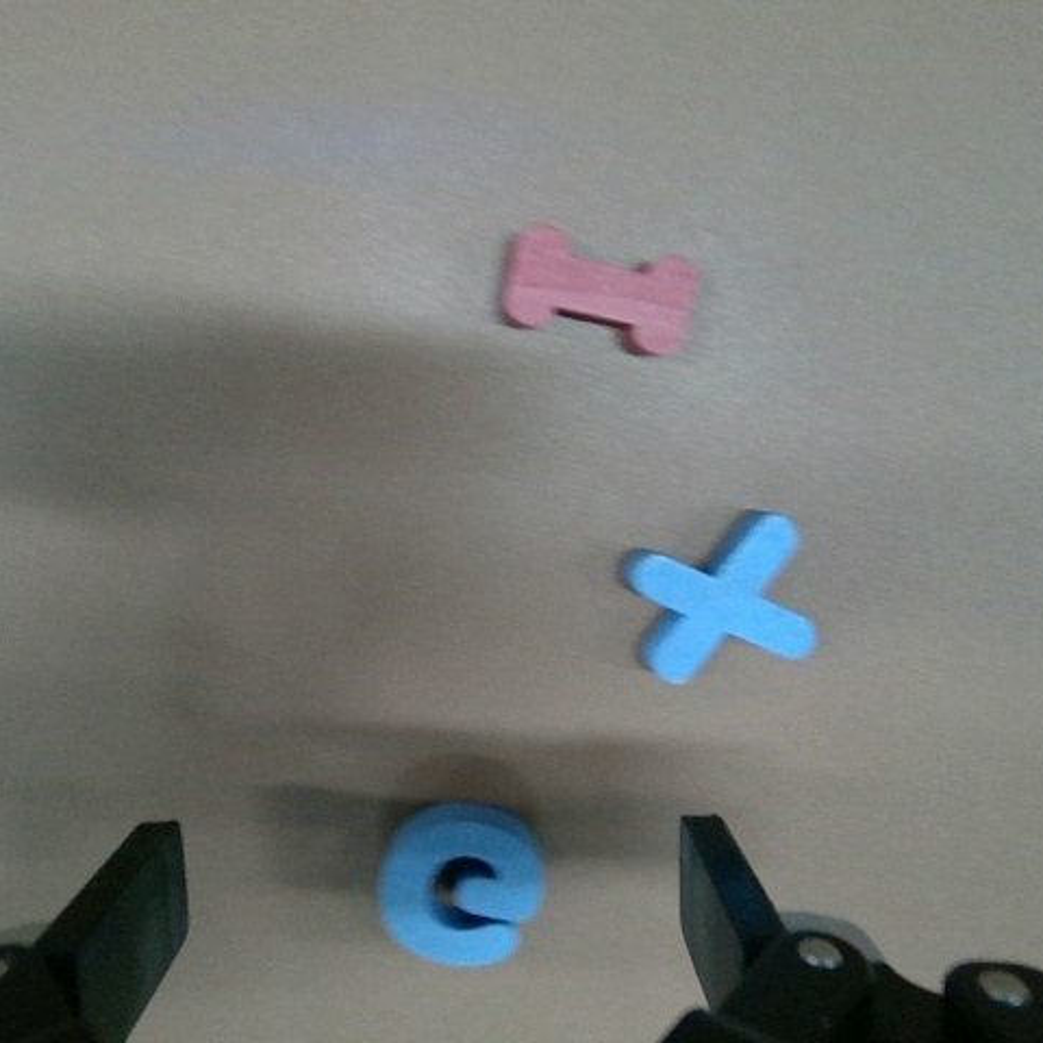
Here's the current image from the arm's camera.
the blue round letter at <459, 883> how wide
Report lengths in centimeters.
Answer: Close to 3.2 centimeters.
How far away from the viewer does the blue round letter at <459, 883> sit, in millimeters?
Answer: Depth: 163 millimeters.
